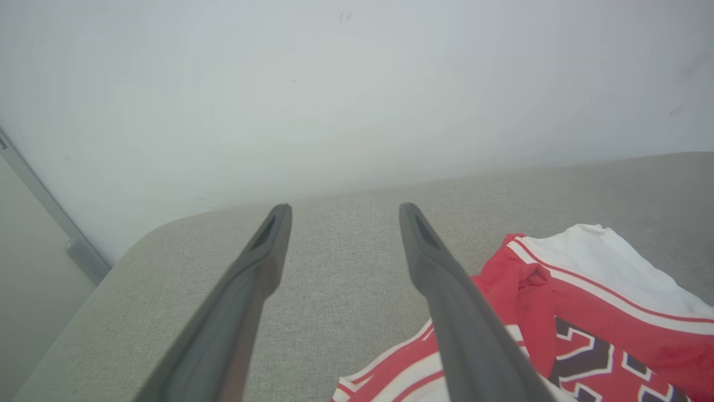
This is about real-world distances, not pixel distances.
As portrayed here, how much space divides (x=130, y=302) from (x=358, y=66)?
0.488 meters

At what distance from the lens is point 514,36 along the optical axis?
1.583 feet

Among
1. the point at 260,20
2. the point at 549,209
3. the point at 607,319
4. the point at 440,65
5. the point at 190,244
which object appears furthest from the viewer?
the point at 440,65

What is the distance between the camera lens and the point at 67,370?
0.255 meters

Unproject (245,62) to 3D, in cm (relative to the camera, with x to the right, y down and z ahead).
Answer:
(-19.2, -23.2, 48.0)

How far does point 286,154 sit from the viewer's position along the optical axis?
1.895 feet

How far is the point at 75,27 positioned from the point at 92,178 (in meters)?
0.309

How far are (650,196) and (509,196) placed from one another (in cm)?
19.3

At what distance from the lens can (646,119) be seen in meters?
0.585

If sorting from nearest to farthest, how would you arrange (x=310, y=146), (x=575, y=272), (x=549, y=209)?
(x=575, y=272) < (x=549, y=209) < (x=310, y=146)

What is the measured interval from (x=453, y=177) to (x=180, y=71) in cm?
59.1

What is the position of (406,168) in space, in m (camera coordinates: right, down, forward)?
(0.117, -0.055, 0.612)

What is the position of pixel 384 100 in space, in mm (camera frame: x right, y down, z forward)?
(58, -180, 530)

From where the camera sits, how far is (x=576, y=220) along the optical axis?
33.4cm

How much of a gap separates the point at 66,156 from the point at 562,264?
2.867ft

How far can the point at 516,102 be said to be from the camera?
21.60 inches

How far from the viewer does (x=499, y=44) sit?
49.0 cm

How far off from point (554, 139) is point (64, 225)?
1.157m

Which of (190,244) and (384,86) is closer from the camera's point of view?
(190,244)

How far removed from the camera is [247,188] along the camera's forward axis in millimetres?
618

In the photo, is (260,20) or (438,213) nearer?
(438,213)

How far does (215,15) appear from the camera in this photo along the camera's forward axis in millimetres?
440
